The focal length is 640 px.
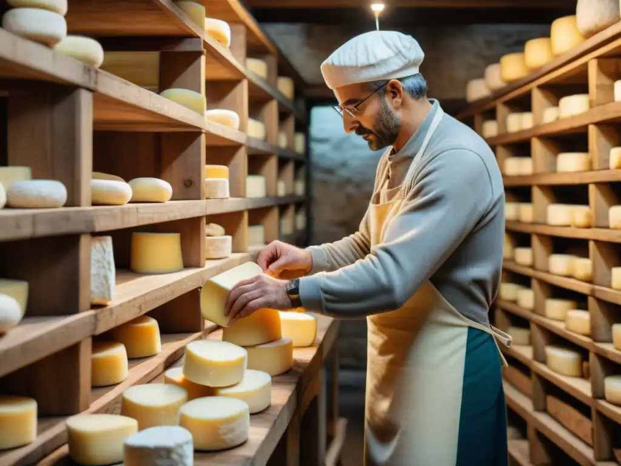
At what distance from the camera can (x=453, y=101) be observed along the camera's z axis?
5.26 meters

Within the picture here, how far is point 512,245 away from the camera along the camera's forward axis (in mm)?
4387

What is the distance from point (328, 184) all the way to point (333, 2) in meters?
1.73

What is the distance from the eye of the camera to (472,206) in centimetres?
179

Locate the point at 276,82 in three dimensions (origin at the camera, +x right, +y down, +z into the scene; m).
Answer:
(-0.22, -1.00, 4.26)

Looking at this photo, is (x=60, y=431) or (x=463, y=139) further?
(x=463, y=139)

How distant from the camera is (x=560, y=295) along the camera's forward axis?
3980 millimetres

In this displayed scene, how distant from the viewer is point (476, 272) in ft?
6.27

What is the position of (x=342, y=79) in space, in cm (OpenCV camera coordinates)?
(10, -50, 207)

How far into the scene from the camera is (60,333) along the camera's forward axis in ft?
4.41

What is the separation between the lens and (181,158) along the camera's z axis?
2.38m

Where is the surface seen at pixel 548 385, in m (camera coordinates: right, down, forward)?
(1.41, 0.91, 3.79)

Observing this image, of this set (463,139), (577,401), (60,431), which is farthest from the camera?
(577,401)

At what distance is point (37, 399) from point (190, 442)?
458 millimetres

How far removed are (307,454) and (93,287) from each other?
1.57 metres

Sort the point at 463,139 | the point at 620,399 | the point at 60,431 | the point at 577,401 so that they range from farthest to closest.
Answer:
the point at 577,401, the point at 620,399, the point at 463,139, the point at 60,431

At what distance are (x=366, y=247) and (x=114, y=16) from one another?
1200 millimetres

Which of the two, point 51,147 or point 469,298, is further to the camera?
point 469,298

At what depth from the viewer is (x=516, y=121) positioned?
13.4 feet

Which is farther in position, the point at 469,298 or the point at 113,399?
the point at 469,298

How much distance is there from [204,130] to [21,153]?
97 cm

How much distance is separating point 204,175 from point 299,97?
9.89ft

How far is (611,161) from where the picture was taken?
114 inches
